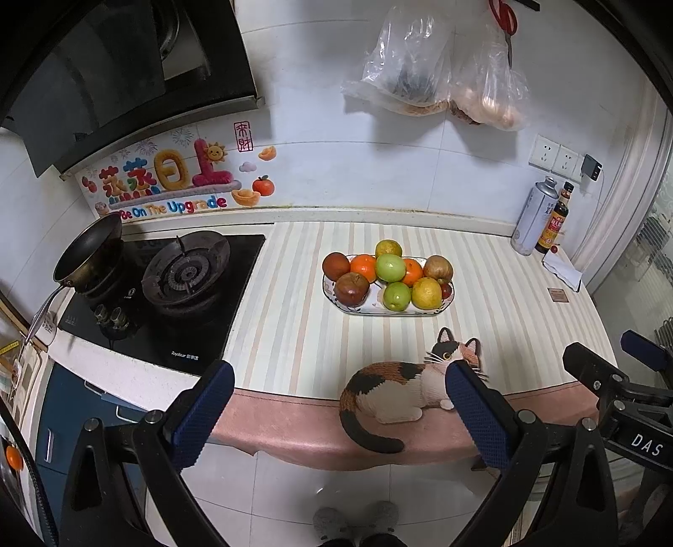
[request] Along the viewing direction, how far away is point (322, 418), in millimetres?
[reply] 381 mm
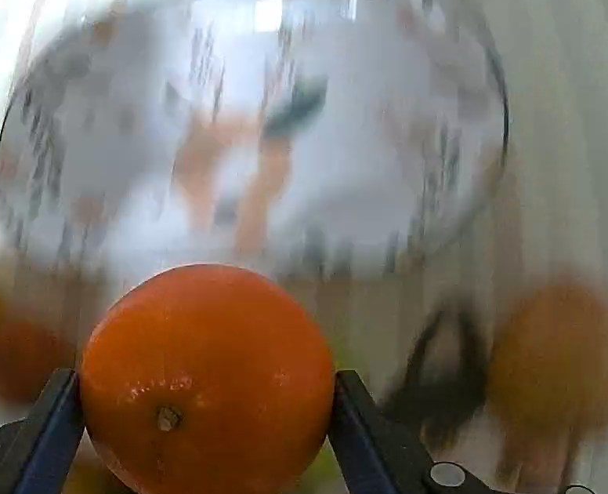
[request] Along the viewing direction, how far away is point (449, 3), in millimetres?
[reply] 246 mm
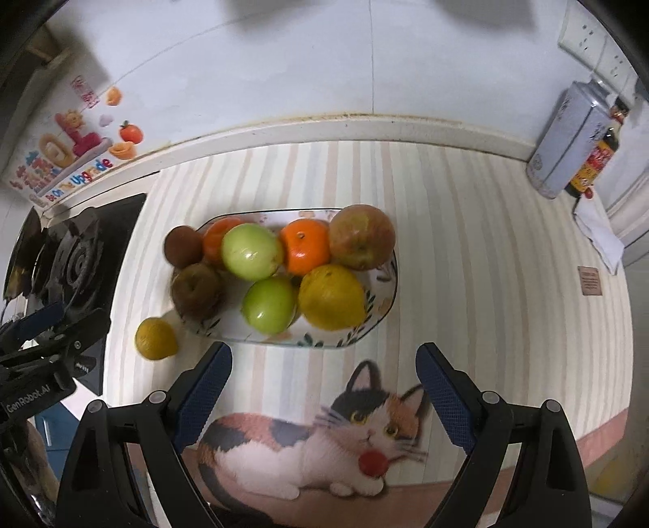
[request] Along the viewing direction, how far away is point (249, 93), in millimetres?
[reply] 291 mm
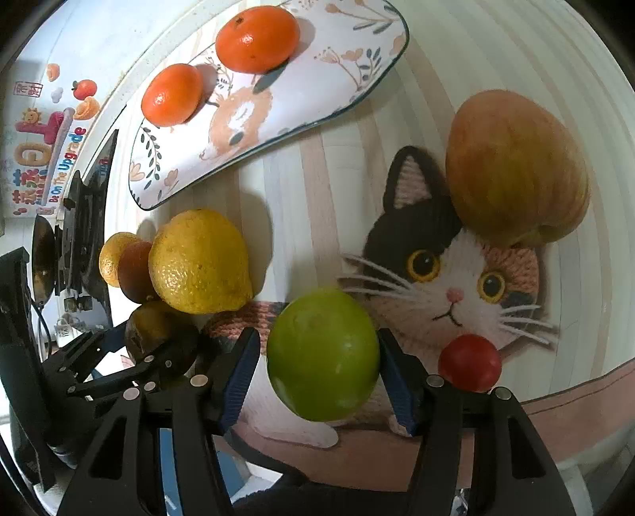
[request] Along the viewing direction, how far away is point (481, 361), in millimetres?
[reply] 86 mm
